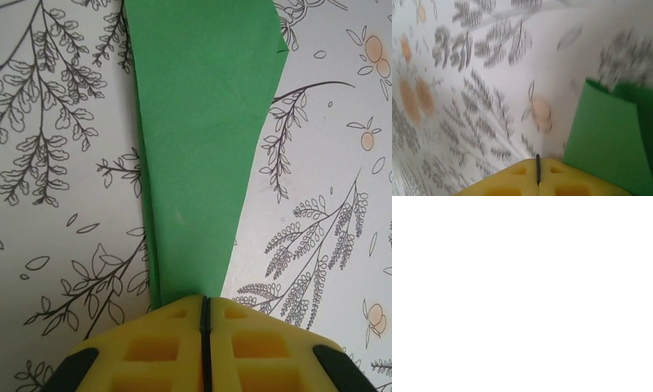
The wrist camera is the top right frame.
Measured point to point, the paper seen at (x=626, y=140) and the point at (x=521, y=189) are 3.3 cm apart.
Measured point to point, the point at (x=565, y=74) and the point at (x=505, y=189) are 3.9 cm apart.
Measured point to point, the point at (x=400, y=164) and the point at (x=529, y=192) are 30.7 cm apart.
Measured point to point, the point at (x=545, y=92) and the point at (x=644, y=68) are 3.6 cm apart.
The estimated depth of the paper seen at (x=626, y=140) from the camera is 6.2 cm.
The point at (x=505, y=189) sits 7.3 cm from the camera.
